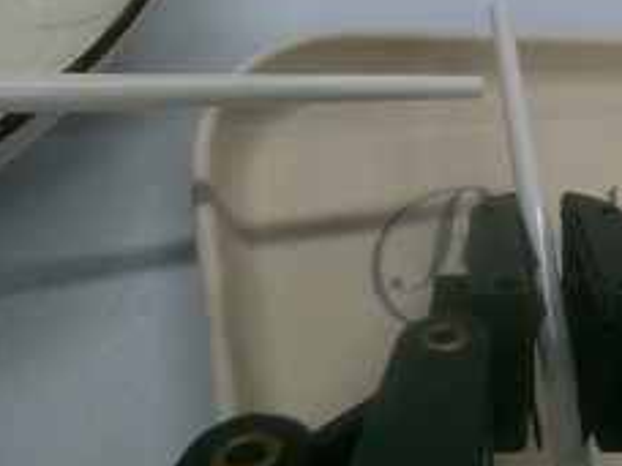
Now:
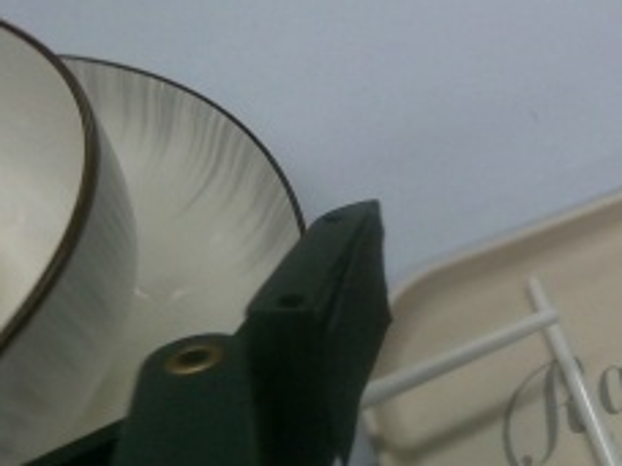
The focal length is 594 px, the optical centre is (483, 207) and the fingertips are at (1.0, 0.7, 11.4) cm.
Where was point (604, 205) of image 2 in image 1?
[572, 43]
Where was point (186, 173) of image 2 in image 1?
out of view
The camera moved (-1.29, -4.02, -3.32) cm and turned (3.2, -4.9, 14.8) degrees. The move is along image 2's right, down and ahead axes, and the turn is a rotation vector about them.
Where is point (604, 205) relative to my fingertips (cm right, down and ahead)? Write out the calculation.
In image 1: (572, 43)
Lens distortion: small
Without the rotation = (572, 43) rotated by (-3.2, 4.9, -14.8) degrees = (582, 52)
Disparity in y = 52 − 205 = -153 px
Pixels from centre = 52 − 207 = -155 px
Depth = (focal length × move down − pixels from centre × move ahead) ÷ disparity = (594 × (-4.02) − (-155) × (-3.32)) ÷ (-153) = (-2387.88 − 514.6) ÷ (-153) = -2902.48 ÷ (-153) = 19.0 cm
Right of the camera = (x − centre x) × depth ÷ focal length = (604 − 483) × 19.0 ÷ 594 = 3.9 cm
Down from the camera = (y − centre y) × depth ÷ focal length = (205 − 207) × 19.0 ÷ 594 = -0.1 cm
From the fingertips = (right, down, depth) − fingertips = (3.9, -0.1, 19.0) − (1.0, 0.7, 11.4) = (2.9, -0.8, 7.6) cm
Between the fingers? no
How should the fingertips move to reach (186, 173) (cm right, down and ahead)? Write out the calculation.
In image 1: out of view, so can't triangulate
Depth ≈ 17.7 cm
Right of the camera = (x − centre x) × depth ÷ focal length = (186 − 483) × 17.7 ÷ 594 = -8.8 cm
Down from the camera = (y − centre y) × depth ÷ focal length = (173 − 207) × 17.7 ÷ 594 = -1.0 cm
From the fingertips = (right, down, depth) − fingertips = (-8.8, -1.0, 17.7) − (1.0, 0.7, 11.4) = (-9.8, -1.7, 6.3) cm
Between the fingers? no
